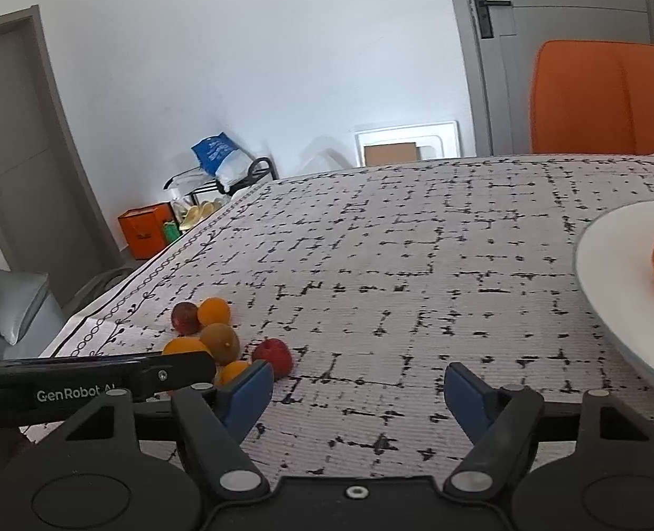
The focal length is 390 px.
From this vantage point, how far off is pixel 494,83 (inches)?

Its depth is about 55 inches.

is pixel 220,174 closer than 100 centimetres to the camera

No.

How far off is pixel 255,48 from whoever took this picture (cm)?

Roughly 169 centimetres.

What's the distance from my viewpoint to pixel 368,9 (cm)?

Approximately 142 centimetres.

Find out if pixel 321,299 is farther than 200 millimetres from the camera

Yes.

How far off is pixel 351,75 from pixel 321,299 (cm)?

It's about 160 centimetres.

